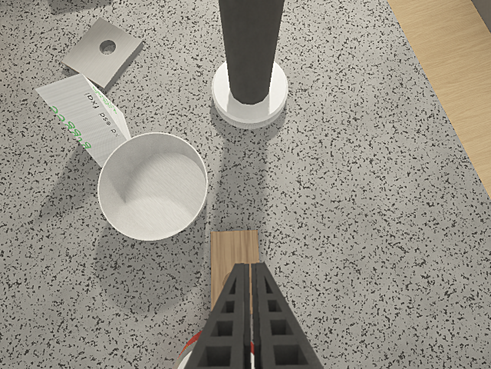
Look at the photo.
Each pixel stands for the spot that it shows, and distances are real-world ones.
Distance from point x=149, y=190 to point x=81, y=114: 3.9in
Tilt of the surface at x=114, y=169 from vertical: 8°
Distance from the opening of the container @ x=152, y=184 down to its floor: 1.6in
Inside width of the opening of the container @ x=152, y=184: 4.1in
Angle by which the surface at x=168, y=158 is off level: 0°
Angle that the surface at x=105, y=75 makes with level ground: 0°
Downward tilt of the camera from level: 79°
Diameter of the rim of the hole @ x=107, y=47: 0.8in
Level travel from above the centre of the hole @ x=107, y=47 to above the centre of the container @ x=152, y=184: 7.8in
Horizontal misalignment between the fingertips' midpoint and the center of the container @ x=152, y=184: 4.5in
